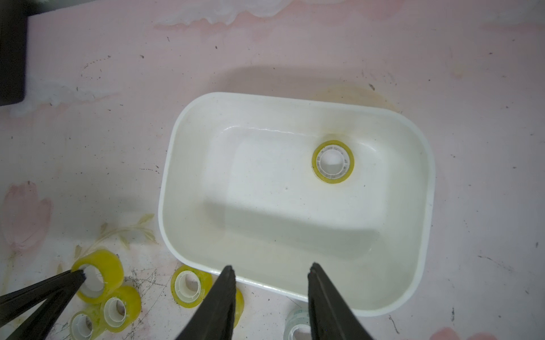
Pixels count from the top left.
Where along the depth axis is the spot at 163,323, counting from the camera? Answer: 0.258 m
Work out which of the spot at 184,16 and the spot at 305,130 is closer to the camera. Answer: the spot at 305,130
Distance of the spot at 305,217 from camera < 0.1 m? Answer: no
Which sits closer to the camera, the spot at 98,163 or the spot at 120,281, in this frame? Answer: the spot at 120,281
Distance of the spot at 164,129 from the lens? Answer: 0.281 m
